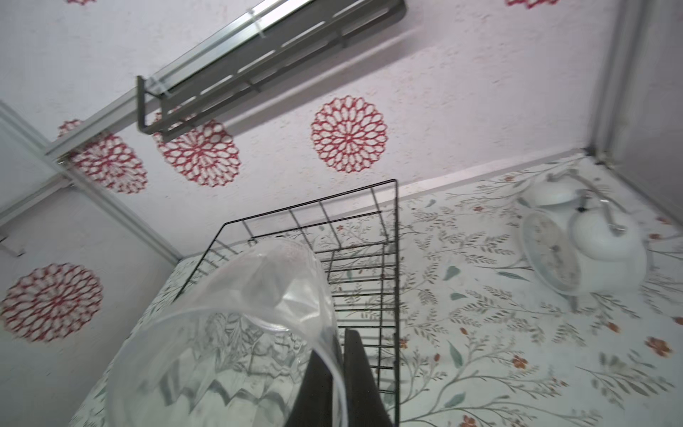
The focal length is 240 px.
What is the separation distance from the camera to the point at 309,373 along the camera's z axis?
69 mm

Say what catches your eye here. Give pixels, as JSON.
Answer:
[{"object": "clear glass", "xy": [229, 333]}]

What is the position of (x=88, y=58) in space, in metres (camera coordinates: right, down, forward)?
(-0.511, -0.283, 0.485)

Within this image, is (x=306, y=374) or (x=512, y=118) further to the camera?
(x=512, y=118)

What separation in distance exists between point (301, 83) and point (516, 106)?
1.377 feet

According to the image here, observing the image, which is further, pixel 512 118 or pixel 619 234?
pixel 512 118

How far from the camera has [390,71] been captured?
1.464ft

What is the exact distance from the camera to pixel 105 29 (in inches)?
17.63

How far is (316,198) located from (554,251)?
491mm

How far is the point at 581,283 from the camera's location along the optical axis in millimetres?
254

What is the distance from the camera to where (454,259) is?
410mm

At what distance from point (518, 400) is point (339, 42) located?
466mm

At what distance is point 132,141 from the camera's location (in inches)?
23.45

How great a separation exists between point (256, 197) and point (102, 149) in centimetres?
40.0

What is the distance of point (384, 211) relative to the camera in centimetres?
56.9

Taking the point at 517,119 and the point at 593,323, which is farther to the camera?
the point at 517,119

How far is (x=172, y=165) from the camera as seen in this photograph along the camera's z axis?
0.629 m

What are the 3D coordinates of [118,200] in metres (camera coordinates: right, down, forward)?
(-0.671, -0.020, 0.726)
